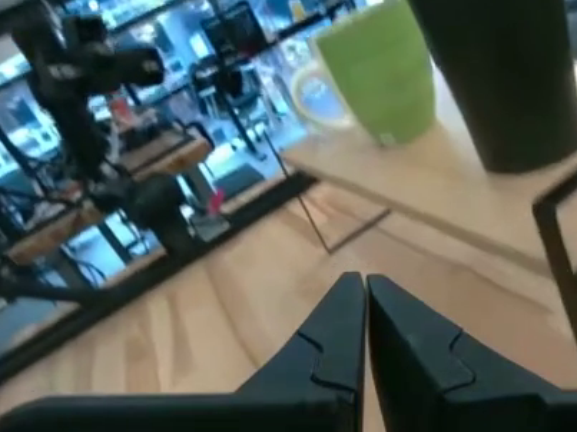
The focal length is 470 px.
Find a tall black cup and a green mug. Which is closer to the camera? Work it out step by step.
Tall black cup: at (486, 0), depth: about 20.9 cm
Green mug: at (371, 63), depth: about 34.5 cm
Depths: 20.9 < 34.5
Closer to the camera: tall black cup
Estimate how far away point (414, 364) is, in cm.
7.1
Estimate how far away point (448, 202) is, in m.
0.271
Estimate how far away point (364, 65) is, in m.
0.346
